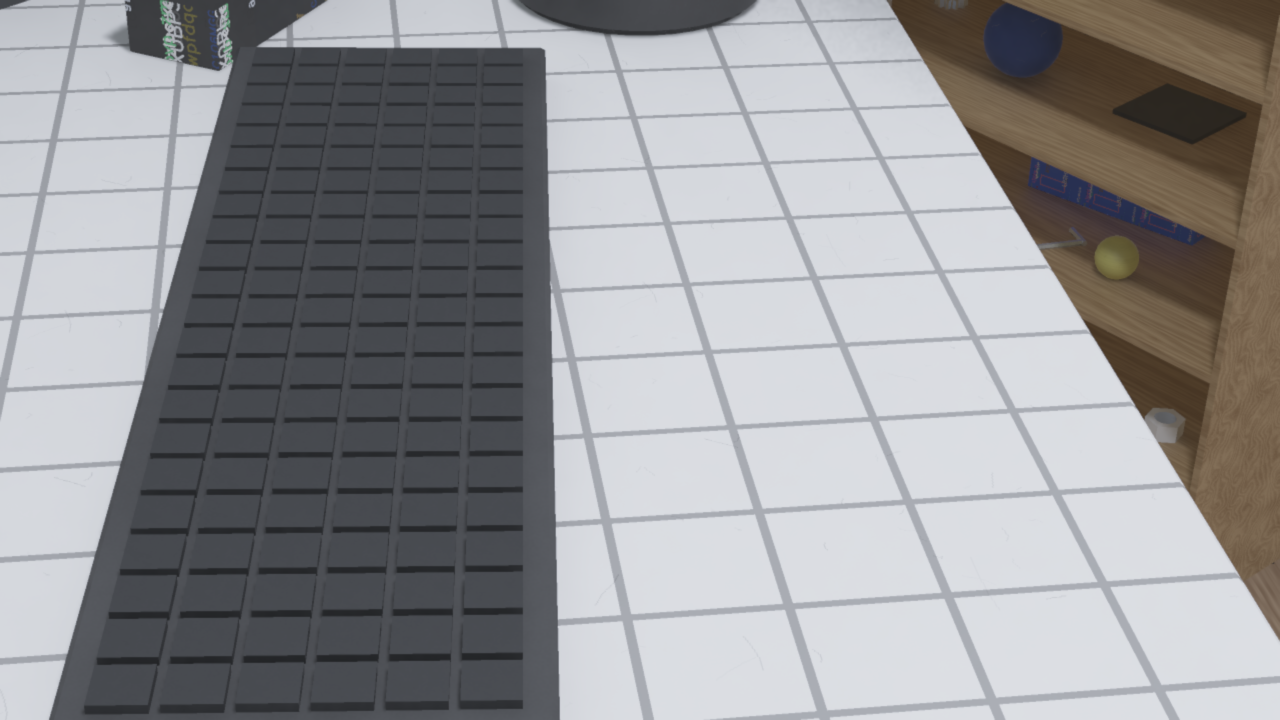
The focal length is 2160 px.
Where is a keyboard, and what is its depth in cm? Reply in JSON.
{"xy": [344, 411], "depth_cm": 67.2}
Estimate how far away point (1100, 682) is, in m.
0.591
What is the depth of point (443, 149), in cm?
82.3
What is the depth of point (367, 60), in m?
0.892
